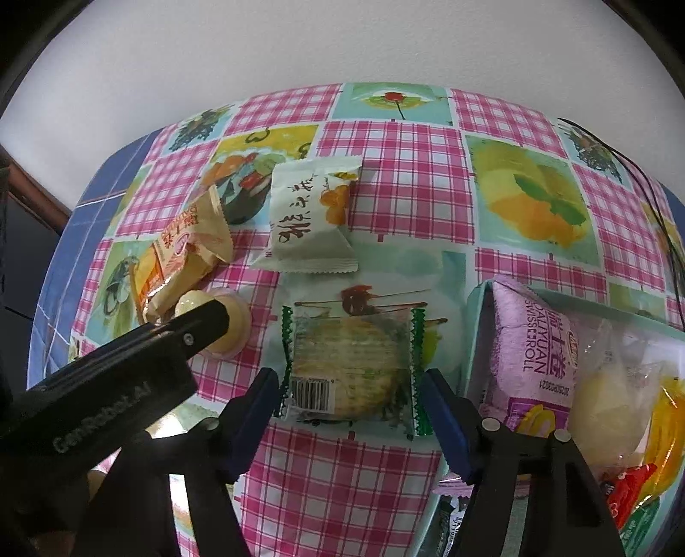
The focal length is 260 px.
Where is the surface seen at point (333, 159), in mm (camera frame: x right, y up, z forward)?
(-10, 100, 167)

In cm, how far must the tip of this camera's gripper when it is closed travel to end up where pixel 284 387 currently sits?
3.5

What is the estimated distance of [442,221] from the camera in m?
0.159

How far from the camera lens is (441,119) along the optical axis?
189 millimetres

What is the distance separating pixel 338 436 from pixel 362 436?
13mm

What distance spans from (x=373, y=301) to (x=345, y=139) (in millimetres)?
143

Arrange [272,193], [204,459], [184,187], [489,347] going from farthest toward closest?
[184,187]
[272,193]
[489,347]
[204,459]

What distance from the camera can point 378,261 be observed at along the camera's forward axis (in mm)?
159

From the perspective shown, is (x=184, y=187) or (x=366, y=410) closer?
(x=366, y=410)

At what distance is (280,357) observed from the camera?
0.150m

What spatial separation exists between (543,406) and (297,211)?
0.543ft

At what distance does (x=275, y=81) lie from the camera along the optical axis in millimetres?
234

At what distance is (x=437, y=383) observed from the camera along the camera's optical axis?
96 mm

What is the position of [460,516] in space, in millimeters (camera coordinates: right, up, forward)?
(54, -101, 85)

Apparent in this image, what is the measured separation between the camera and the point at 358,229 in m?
0.166

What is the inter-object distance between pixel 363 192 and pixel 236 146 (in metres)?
0.154

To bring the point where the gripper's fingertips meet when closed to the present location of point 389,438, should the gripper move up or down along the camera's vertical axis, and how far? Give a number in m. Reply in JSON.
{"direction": "down", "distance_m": 0.037}

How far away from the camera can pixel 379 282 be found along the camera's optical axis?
0.156 m

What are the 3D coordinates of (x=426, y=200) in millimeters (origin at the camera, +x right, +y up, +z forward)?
(54, 69, 164)

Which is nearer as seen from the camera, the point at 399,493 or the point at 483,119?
the point at 399,493

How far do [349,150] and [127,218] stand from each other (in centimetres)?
26.7

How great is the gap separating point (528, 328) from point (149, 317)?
235mm

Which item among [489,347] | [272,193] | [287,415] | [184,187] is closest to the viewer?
[489,347]

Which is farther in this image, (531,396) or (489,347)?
(489,347)

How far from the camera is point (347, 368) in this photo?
0.123 meters

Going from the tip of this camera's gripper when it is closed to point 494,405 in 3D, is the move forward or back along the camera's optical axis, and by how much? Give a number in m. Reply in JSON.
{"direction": "back", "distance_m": 0.039}

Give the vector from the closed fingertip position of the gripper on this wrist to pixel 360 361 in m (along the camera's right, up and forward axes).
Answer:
(0.005, 0.008, -0.006)
